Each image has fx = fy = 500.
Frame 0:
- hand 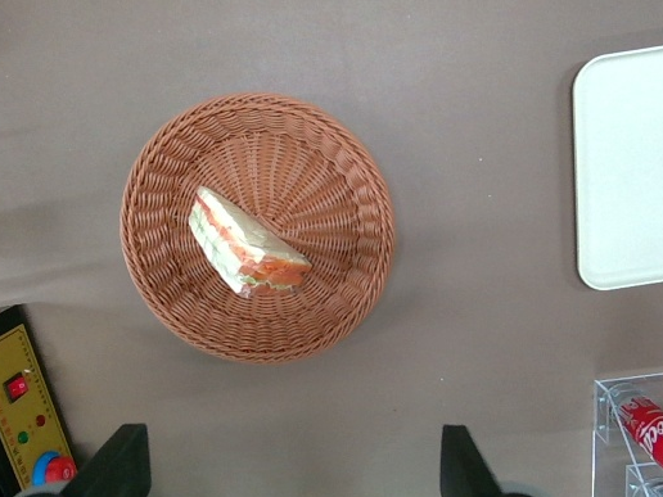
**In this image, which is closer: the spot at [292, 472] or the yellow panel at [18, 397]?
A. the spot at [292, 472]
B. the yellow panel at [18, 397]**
B

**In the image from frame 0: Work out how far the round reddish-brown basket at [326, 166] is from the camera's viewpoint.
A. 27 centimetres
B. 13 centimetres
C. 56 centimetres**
C

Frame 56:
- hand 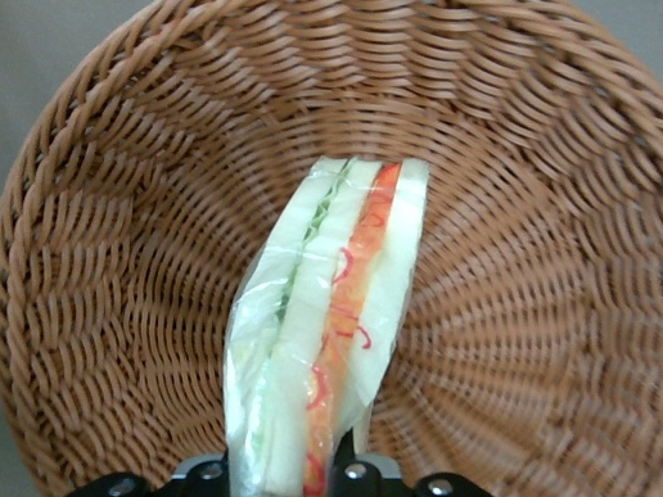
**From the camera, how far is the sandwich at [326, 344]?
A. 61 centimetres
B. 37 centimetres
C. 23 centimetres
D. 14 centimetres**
D

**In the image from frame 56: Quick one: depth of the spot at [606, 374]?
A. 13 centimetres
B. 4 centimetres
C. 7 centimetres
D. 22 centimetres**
D

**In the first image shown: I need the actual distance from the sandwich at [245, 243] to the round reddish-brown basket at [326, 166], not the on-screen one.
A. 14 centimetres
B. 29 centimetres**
A

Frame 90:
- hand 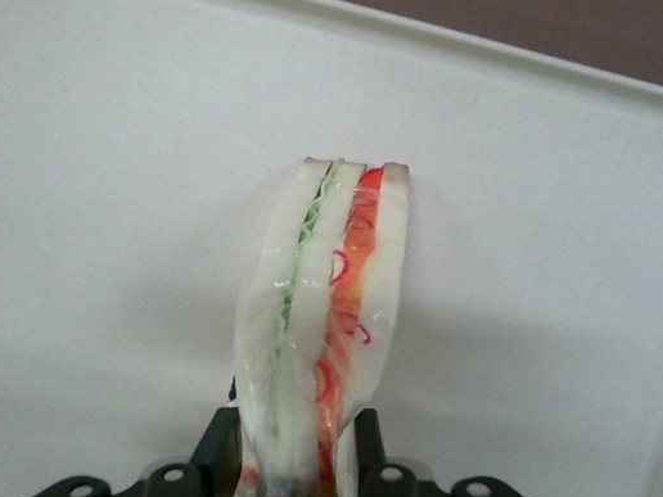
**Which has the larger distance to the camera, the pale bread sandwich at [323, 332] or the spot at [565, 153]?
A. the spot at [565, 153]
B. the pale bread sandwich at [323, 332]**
A

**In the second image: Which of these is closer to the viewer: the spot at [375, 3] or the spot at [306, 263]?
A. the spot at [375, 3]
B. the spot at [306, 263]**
B

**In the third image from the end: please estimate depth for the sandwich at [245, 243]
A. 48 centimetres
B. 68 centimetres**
A

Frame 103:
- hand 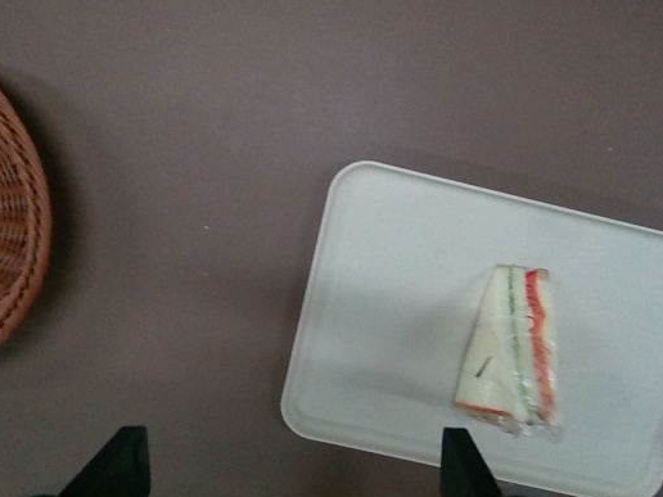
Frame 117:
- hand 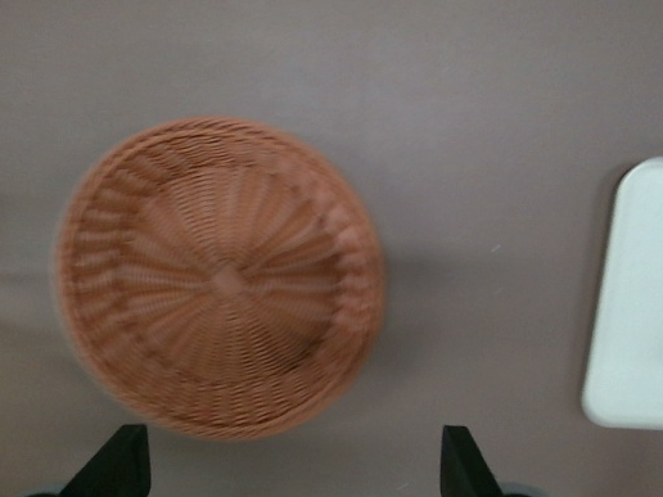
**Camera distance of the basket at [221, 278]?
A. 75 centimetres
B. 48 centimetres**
B

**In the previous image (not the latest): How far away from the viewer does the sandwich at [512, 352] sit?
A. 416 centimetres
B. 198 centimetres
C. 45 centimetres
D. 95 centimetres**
C

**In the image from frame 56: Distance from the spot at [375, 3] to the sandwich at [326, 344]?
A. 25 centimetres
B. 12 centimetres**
B

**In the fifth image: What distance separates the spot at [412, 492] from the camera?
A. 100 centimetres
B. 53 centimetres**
B

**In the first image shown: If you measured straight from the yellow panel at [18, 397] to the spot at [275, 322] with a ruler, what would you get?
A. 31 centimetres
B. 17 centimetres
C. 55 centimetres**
A

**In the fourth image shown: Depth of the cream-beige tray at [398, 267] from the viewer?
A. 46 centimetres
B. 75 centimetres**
A

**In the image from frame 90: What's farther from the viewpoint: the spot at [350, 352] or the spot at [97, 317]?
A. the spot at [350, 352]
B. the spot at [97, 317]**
B

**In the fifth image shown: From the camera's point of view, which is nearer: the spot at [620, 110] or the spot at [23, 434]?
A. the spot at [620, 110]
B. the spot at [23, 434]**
A

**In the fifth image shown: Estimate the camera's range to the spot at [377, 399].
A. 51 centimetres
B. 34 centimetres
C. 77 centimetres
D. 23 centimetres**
A

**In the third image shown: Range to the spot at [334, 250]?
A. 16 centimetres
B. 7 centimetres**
A

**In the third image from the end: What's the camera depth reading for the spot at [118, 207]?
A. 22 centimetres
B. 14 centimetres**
A

